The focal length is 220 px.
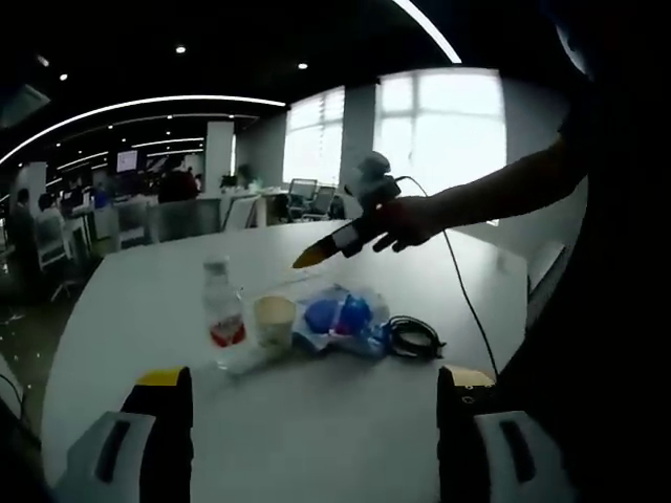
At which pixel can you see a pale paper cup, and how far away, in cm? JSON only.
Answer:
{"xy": [274, 321], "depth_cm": 30.1}

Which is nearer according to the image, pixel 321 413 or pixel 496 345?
pixel 321 413

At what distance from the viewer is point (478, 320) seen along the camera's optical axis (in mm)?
412

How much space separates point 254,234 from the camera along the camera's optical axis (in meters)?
0.898

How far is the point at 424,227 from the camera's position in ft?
0.876

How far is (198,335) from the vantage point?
34.5cm

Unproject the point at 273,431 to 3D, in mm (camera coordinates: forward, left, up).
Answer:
(208, 68, -207)

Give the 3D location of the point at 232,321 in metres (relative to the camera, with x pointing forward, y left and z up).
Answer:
(0.264, 0.126, -0.077)

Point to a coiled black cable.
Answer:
(415, 337)

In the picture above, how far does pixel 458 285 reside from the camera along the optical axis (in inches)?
22.19

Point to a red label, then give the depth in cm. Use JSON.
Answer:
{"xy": [229, 336], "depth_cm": 26.8}

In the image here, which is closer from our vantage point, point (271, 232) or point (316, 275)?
point (316, 275)

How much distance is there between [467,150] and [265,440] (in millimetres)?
2433

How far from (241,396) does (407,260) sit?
2.057ft

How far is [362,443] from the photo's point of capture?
0.647ft

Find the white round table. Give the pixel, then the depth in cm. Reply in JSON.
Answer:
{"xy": [346, 441], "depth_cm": 20.0}

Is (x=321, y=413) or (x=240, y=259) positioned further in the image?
(x=240, y=259)

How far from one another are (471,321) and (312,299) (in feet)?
1.193

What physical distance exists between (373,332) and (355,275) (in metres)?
0.235

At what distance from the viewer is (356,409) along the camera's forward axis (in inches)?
9.67

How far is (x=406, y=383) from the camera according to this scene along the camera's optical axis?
0.283 m
